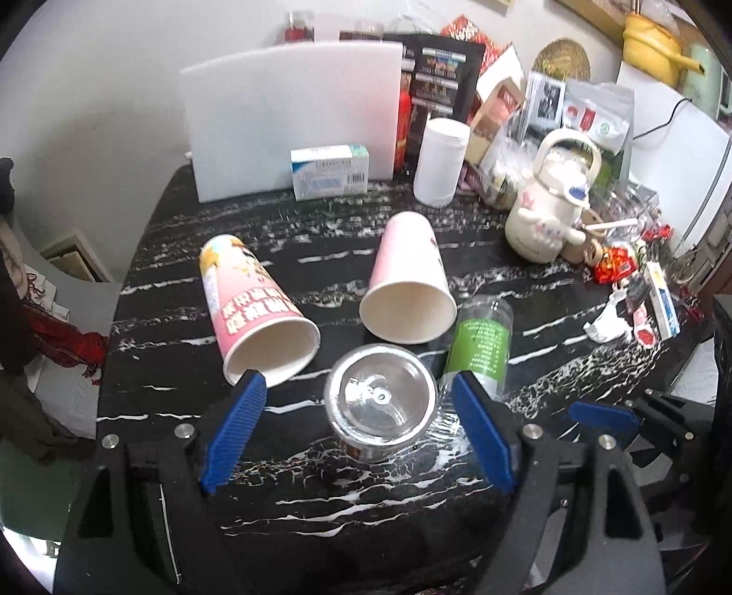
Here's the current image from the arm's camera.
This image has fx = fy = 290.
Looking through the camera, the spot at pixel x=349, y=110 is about 14.8 inches away.
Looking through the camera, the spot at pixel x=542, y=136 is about 16.2 inches away.
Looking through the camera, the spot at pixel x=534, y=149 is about 12.6 inches away.
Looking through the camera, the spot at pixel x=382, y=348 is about 6.1 inches away.
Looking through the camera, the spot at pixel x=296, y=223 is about 15.8 inches away.
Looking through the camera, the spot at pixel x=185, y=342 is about 10.9 inches away.
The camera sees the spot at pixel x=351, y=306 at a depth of 12.6 inches.
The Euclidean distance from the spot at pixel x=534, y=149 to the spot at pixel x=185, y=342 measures 20.6 inches.
